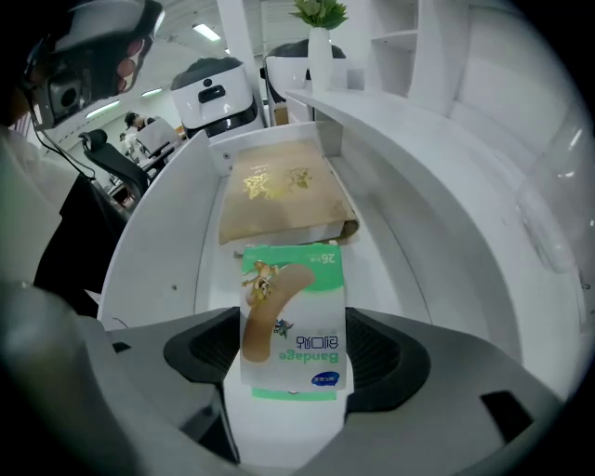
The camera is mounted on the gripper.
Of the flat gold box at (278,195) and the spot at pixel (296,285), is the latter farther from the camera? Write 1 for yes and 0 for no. 0
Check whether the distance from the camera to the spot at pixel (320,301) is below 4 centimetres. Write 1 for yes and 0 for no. 0
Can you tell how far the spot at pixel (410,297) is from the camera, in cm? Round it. 13
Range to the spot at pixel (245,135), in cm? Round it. 23
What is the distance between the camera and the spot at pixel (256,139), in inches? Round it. 9
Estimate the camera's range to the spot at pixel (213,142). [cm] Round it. 73
